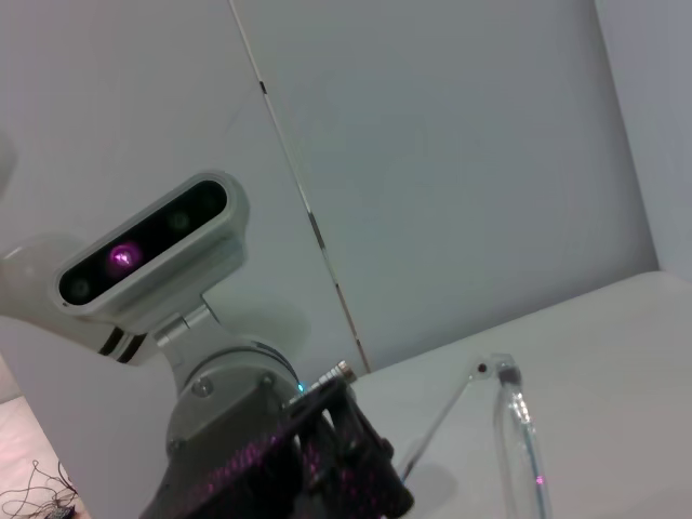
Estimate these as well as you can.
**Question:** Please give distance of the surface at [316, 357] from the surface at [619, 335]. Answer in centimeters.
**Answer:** 32.6

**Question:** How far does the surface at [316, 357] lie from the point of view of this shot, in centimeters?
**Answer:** 75.8

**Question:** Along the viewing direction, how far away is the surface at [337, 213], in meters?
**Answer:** 0.714

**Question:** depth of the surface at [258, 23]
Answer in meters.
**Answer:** 0.653

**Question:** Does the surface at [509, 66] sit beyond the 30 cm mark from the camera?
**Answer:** yes

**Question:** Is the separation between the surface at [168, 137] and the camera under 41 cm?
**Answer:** no

